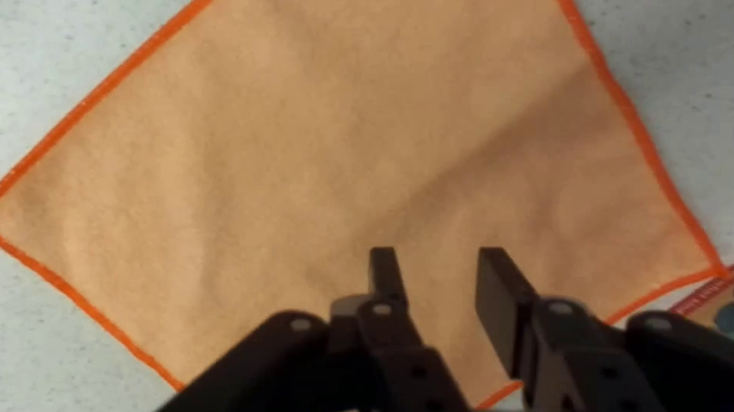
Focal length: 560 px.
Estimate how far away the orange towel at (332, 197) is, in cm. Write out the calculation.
Physical span ≈ 27.9 cm
Opposite edges: (105, 328), (596, 47)
Span in pixels = √((596 - 105)² + (328 - 47)²) = 566 px
Depth = focal length · physical span / span in pixels = 560 · 27.9 / 566 = 27.6 cm
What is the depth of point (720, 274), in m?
0.31
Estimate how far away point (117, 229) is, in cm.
27.7
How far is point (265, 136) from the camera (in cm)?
26.3
